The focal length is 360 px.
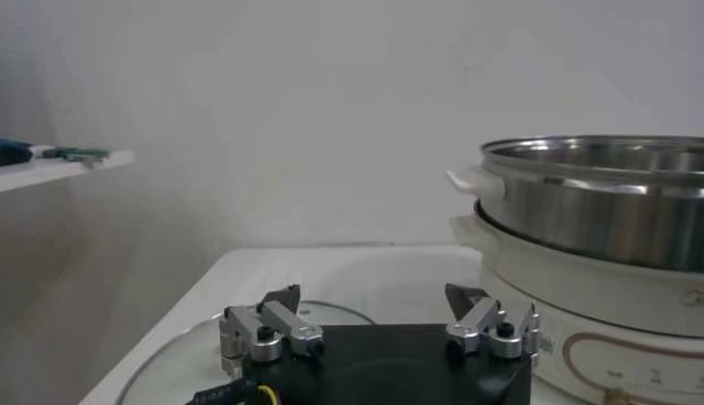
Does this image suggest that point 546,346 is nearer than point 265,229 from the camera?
Yes

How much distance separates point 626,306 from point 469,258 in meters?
0.37

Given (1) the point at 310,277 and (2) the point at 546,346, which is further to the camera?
(1) the point at 310,277

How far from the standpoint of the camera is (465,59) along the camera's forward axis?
627 mm

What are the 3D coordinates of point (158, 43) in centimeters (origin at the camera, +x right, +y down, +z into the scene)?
(-34.8, -28.7, 63.3)

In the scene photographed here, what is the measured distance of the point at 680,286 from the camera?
25.6 cm

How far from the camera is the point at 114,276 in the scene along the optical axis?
2.493 ft

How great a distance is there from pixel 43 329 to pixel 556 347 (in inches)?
39.72

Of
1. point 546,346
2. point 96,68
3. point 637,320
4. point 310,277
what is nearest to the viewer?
point 637,320

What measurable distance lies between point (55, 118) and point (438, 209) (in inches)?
29.38

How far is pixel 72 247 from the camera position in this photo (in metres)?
0.74

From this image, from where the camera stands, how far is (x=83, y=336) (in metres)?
0.80

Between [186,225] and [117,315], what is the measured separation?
0.917ft

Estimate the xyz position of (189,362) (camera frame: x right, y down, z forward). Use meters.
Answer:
(-0.185, 0.175, 0.400)

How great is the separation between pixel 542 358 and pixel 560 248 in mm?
106

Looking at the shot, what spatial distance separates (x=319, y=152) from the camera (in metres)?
0.68

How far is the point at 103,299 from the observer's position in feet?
2.55

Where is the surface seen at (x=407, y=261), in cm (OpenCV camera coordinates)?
(9.2, 9.8, 64.3)

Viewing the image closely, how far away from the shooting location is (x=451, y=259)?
25.44 inches

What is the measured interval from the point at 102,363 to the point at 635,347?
998 millimetres

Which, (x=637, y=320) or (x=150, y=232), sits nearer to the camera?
(x=637, y=320)

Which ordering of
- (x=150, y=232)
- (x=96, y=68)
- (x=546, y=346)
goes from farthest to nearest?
(x=150, y=232) → (x=96, y=68) → (x=546, y=346)

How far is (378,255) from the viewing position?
2.205 feet
